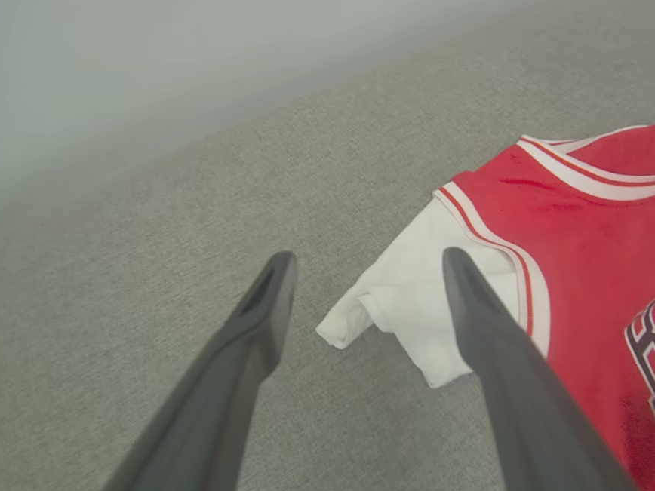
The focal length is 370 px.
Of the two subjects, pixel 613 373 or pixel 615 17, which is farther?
pixel 615 17

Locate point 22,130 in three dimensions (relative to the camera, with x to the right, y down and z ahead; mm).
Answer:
(-292, -111, 388)

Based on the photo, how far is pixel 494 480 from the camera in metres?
0.185

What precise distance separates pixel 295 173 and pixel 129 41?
0.224m

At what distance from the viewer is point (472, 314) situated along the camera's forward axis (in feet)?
0.258

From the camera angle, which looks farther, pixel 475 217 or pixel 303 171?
pixel 303 171

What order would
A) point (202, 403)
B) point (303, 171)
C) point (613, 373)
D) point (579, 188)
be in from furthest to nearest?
point (303, 171) → point (579, 188) → point (613, 373) → point (202, 403)

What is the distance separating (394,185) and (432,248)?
2.37 inches

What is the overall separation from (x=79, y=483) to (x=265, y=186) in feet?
0.670

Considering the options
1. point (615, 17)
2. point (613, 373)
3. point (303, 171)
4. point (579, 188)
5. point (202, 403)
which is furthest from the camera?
point (615, 17)

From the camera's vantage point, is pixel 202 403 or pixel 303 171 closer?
pixel 202 403

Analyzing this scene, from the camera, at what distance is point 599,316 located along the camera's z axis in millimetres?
198

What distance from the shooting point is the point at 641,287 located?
20.0 cm

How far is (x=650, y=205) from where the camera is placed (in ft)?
0.718

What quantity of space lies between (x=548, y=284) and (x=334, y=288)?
5.22 inches

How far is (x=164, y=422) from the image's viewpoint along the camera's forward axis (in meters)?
0.066

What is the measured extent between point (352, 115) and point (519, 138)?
0.139 m

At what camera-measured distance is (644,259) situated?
206mm

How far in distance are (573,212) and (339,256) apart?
0.532 ft

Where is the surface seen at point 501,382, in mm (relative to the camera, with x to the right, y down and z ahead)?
(32, 26, 65)

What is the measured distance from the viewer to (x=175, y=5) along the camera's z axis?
0.355 m

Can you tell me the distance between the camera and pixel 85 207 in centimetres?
30.8

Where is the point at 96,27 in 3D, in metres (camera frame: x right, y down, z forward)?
(-0.202, -0.192, 0.344)
